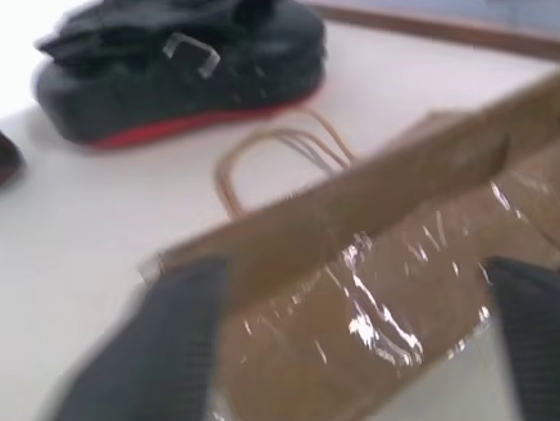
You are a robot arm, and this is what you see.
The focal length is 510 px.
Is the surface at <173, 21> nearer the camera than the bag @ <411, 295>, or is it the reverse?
bag @ <411, 295>
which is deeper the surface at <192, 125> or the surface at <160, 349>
surface at <192, 125>
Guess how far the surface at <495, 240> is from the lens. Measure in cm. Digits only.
21.8
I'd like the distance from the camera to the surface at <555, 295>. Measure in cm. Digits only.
8.0
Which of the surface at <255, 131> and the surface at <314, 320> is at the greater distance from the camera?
surface at <255, 131>
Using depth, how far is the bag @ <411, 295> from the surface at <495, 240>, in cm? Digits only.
4.9
